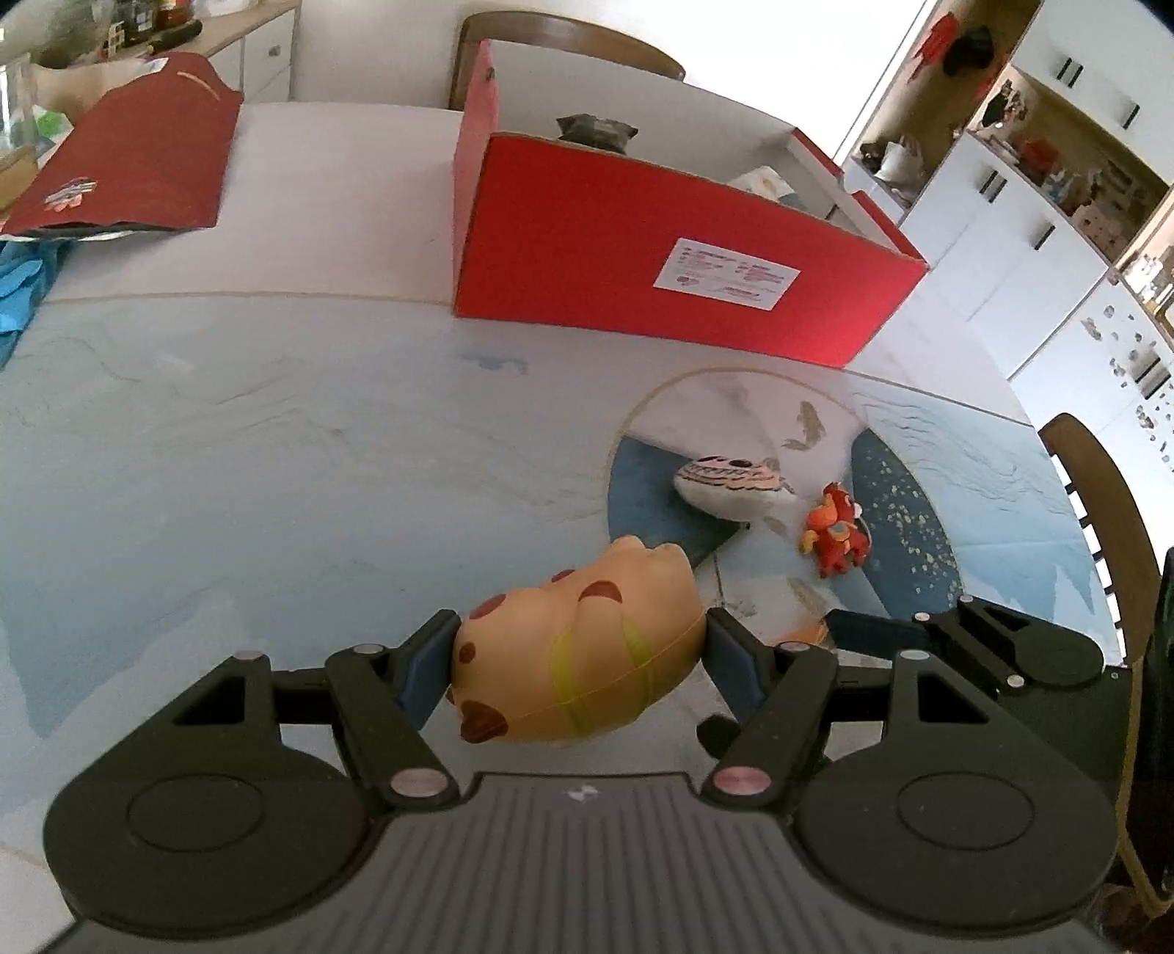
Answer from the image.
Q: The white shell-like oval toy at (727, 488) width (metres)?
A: 0.027 metres
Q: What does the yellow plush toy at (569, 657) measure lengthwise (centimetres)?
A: 6.6 centimetres
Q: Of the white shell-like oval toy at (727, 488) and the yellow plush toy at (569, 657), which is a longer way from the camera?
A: the white shell-like oval toy
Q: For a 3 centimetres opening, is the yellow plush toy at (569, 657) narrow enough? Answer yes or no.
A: no
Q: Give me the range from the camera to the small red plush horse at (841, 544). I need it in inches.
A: 10.0 inches
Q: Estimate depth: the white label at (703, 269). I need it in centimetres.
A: 26.9 centimetres
